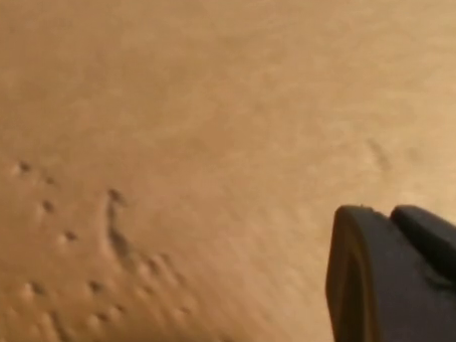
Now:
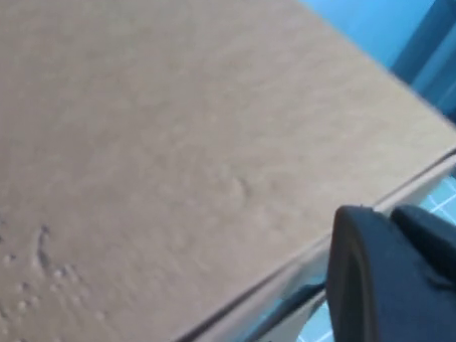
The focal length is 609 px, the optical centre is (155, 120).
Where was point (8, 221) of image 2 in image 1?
[58, 181]
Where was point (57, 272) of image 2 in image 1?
[143, 266]
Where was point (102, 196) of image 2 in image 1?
[191, 153]
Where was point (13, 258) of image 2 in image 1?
[71, 238]
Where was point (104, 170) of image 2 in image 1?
[188, 117]
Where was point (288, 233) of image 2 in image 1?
hidden
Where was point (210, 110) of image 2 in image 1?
[312, 49]
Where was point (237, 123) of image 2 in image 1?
[349, 69]
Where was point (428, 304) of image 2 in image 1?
on the gripper
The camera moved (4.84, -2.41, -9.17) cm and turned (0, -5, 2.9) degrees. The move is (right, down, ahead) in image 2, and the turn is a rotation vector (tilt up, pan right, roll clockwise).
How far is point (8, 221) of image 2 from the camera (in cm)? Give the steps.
Same point in image 1: (58, 181)
Lens distortion: small
Without the rotation = (58, 181) rotated by (0, 5, -2.9) degrees = (115, 184)
Disparity in x = 115 − 8 = 107 px
Pixels from centre = 115 − 155 = -40 px
Depth = (focal length × move right − pixels from centre × move ahead) / disparity = (609 × 4.84 − (-40) × (-9.17)) / 107 = (2947.56 − 366.8) / 107 = 2580.76 / 107 = 24.1 cm
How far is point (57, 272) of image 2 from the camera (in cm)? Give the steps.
Same point in image 1: (143, 266)
Lens distortion: small
Without the rotation = (143, 266) rotated by (0, 5, -2.9) degrees = (204, 265)
Disparity in x = 204 − 57 = 147 px
Pixels from centre = 204 − 155 = 49 px
Depth = (focal length × move right − pixels from centre × move ahead) / disparity = (609 × 4.84 − 49 × (-9.17)) / 147 = (2947.56 − (-449.33)) / 147 = 3396.89 / 147 = 23.1 cm
